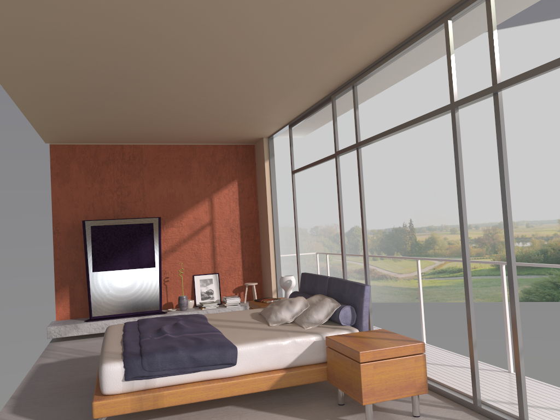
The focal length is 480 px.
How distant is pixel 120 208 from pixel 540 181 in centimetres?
2002

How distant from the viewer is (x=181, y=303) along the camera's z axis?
805cm

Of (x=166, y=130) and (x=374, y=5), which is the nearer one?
(x=374, y=5)

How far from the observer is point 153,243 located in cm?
796

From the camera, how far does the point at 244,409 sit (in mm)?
4109

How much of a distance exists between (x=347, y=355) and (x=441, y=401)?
97 centimetres

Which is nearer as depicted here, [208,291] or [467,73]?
[208,291]

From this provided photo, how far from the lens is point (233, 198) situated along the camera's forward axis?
8.86 metres

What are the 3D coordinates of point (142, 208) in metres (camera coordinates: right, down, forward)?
(-2.37, -0.02, 8.35)

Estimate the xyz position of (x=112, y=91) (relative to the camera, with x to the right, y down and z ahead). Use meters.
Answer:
(-1.87, -1.32, 5.42)

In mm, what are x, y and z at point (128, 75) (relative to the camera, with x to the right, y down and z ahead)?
(-1539, -1367, 4919)

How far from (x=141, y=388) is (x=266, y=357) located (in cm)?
102

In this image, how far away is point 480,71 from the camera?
2299 centimetres

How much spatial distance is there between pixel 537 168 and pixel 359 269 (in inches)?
376

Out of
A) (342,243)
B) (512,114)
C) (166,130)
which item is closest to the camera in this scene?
(342,243)

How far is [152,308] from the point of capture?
783 centimetres

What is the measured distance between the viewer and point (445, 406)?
3.90 meters

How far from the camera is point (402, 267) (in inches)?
949

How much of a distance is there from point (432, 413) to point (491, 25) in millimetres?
2936

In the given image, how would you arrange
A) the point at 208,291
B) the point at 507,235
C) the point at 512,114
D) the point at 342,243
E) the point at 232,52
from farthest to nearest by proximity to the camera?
the point at 512,114
the point at 208,291
the point at 342,243
the point at 232,52
the point at 507,235

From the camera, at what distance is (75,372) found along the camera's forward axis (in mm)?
5606

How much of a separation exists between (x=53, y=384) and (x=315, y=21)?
451 cm

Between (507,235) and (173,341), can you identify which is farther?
(173,341)
